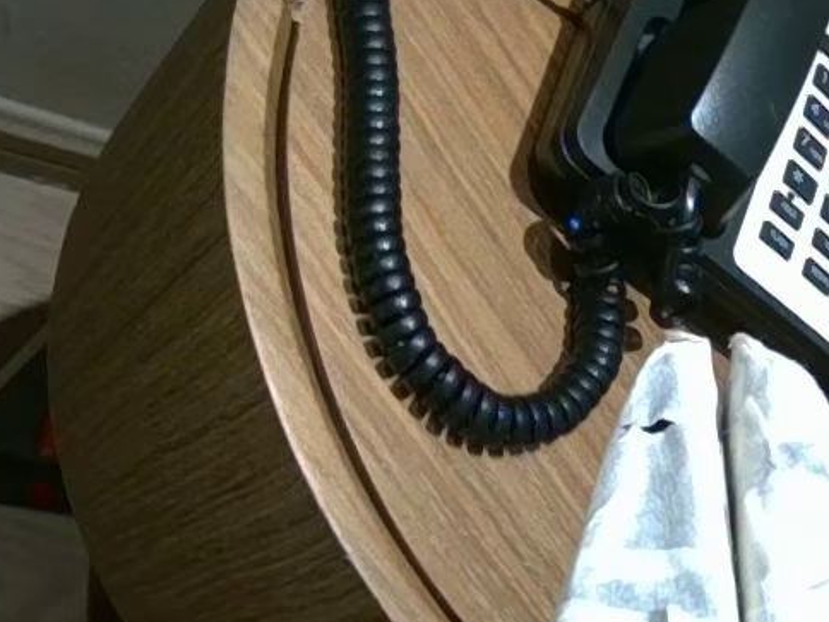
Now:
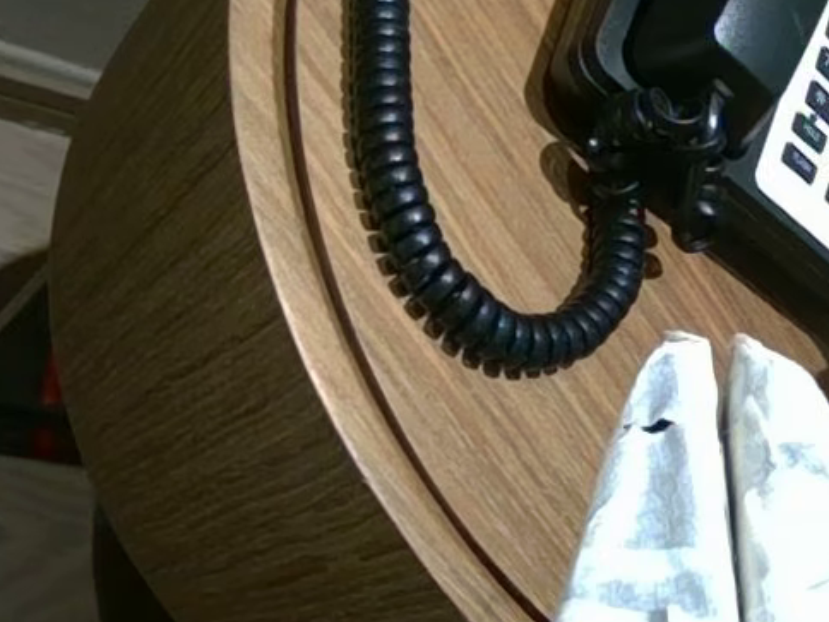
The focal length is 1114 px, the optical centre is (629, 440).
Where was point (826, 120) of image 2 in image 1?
[803, 198]
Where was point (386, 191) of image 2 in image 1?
[374, 277]
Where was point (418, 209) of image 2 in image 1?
[405, 295]
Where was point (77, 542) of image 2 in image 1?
[74, 591]
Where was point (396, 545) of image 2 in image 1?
[378, 619]
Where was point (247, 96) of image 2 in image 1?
[239, 187]
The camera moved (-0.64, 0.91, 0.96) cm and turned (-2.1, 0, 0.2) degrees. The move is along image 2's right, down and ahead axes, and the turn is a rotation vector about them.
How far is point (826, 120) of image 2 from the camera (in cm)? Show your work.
Match in image 1: (803, 198)
Lens distortion: small
Corrected for the turn = (803, 198) rotated by (2.1, 0, -0.2) degrees = (804, 154)
Shift in y = 154 - 120 = 34 px
Pixels from centre = 154 - 440 = -286 px
Depth = (focal length · move down - pixels from centre · move ahead) / shift = (1114 · 0.91 - (-286) · 0.96) / 34 = (1013.74 - (-274.56)) / 34 = 1288.3 / 34 = 37.9 cm
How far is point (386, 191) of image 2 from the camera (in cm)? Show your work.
Match in image 1: (374, 277)
Lens distortion: small
Corrected for the turn = (374, 277) rotated by (2.1, 0, -0.2) degrees = (372, 236)
Shift in y = 236 - 191 = 45 px
Pixels from centre = 236 - 440 = -204 px
Depth = (focal length · move down - pixels from centre · move ahead) / shift = (1114 · 0.91 - (-204) · 0.96) / 45 = (1013.74 - (-195.84)) / 45 = 1209.58 / 45 = 26.9 cm
